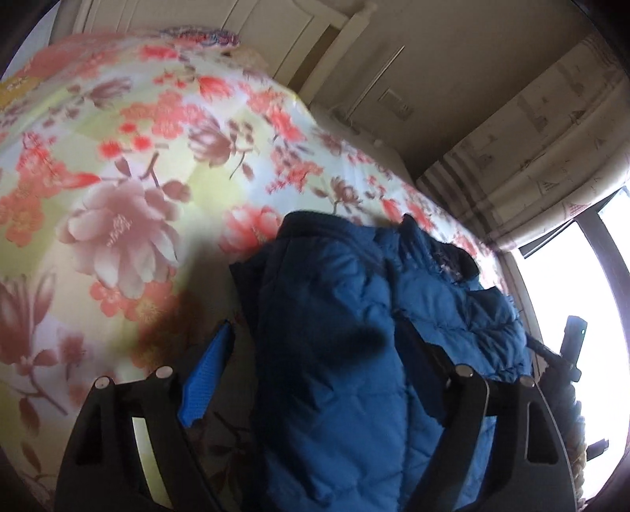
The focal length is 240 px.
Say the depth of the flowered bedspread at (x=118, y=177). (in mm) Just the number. 114
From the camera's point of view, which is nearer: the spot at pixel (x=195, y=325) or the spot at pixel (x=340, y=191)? spot at pixel (x=195, y=325)
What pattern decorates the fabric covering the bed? The fabric covering the bed is decorated with a floral pattern.
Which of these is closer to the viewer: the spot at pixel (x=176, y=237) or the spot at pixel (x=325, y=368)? spot at pixel (x=325, y=368)
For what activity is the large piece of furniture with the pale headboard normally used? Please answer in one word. Sleeping
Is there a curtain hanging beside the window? Yes, a curtain hangs beside the window.
